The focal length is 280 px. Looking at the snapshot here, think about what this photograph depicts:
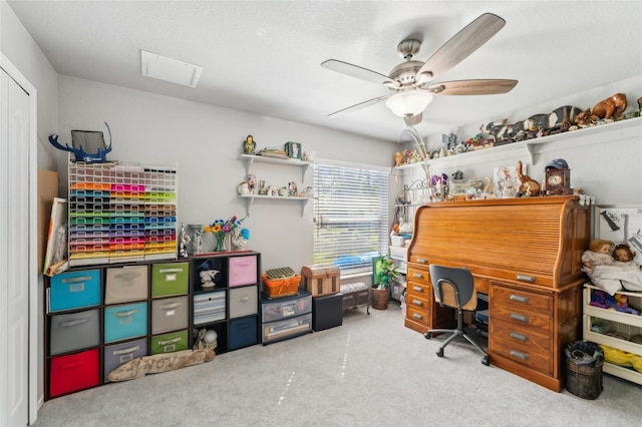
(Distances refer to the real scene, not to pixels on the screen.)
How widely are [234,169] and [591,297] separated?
3580 mm

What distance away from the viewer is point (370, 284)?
4.22 m

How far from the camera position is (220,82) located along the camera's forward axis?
96.4 inches

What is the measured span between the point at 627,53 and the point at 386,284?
3.22m

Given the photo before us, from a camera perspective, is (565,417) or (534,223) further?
(534,223)

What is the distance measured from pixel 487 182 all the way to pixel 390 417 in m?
2.75

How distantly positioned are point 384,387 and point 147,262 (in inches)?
86.1

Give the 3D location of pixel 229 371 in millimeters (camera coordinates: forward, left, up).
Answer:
(2359, 778, -1339)

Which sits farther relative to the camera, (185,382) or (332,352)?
(332,352)

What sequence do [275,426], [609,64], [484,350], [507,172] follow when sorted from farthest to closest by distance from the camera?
[507,172] → [484,350] → [609,64] → [275,426]

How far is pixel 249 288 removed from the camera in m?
2.84

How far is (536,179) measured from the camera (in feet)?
9.81

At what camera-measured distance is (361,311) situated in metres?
3.84

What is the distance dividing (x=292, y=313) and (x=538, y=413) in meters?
2.12

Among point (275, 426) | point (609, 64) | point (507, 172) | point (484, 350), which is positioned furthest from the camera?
point (507, 172)

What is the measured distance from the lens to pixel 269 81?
7.94 ft

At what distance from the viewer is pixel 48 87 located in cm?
211

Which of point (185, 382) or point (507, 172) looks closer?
point (185, 382)

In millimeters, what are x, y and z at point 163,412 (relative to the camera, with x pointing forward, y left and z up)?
(1863, 1057, -1333)

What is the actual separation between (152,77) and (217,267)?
184 cm

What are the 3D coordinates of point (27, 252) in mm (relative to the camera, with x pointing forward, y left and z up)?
(1728, 1821, -240)

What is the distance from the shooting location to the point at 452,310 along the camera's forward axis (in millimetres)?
3297

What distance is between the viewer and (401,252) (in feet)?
13.4
